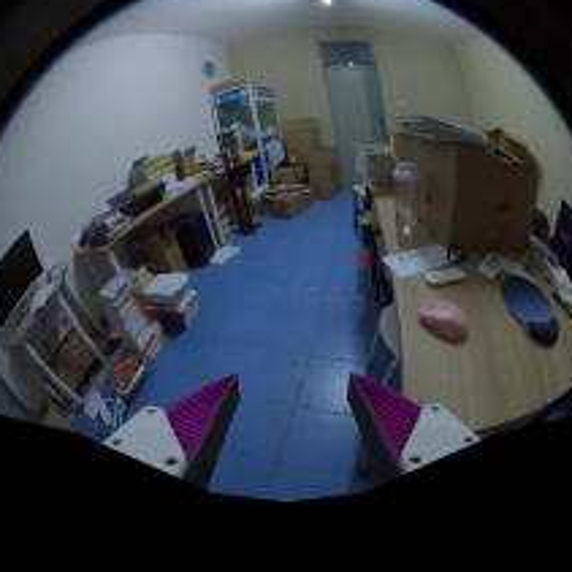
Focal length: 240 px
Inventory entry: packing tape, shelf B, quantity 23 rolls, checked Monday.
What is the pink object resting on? The wooden desk on the right
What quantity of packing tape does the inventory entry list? The entry lists 23 rolls of packing tape.
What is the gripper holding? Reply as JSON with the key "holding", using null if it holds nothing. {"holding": null}
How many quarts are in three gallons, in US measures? 12 quarts
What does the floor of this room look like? The floor is blue and looks tiled.
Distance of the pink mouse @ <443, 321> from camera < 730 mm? Yes.
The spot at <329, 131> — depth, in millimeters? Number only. 3080
